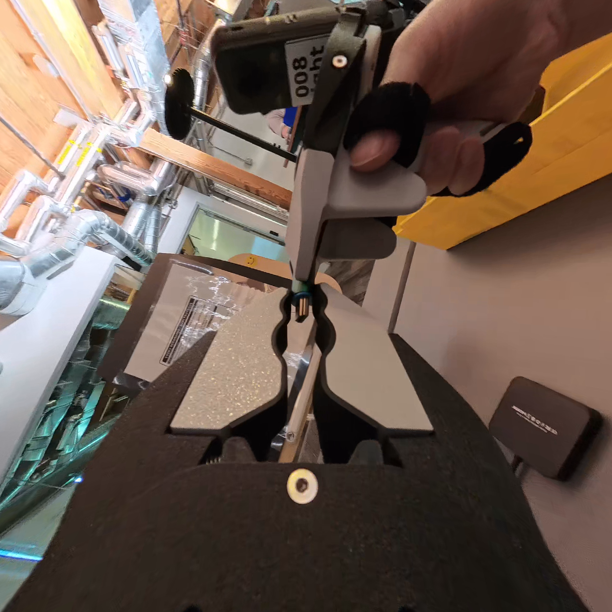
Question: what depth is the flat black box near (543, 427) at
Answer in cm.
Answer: 20 cm

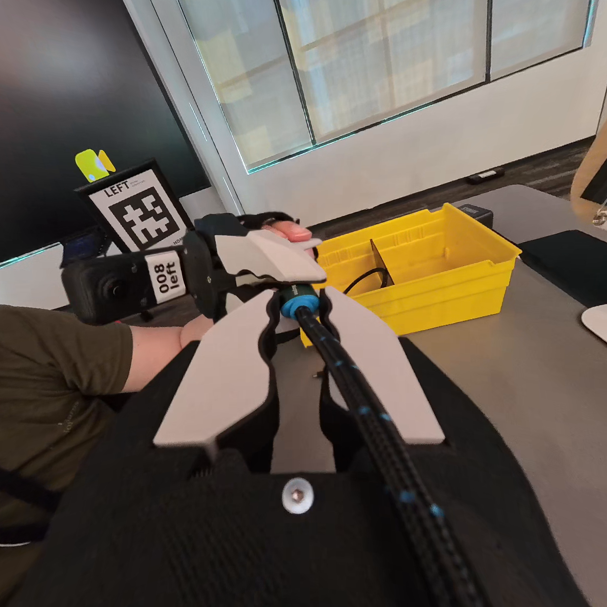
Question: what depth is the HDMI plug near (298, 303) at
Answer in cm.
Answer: 13 cm

